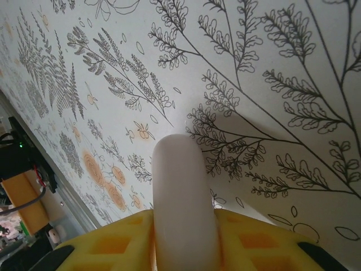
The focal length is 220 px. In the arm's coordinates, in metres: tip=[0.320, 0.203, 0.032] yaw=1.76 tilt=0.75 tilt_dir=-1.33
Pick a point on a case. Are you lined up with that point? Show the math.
Case: at (183, 197)
Spot straight below the gripper: (216, 191)
Gap right in the picture ≈ 0.006 m (measured parallel to the ground, though from here the point appears left of the landing spot)
Gap up in the picture ≈ 0.021 m (measured parallel to the ground, though from here the point appears below the landing spot)
Picture right, in the arm's axes = (cos(yaw), sin(yaw)) = (cos(1.76), sin(1.76)) = (-0.188, 0.982)
Picture up, in the arm's axes = (-sin(yaw), cos(yaw)) = (-0.982, -0.188)
Move = gap right × picture right + gap up × picture up = 0.006 × (-0.188, 0.982) + 0.021 × (-0.982, -0.188) = (-0.022, 0.002) m
New position = tip + move = (0.320, 0.203) + (-0.022, 0.002) = (0.298, 0.205) m
Length of the move = √((-0.022)² + 0.002²) = 0.022 m
Lined up (within 0.02 m)? 0.022 ≥ 0.02, so no
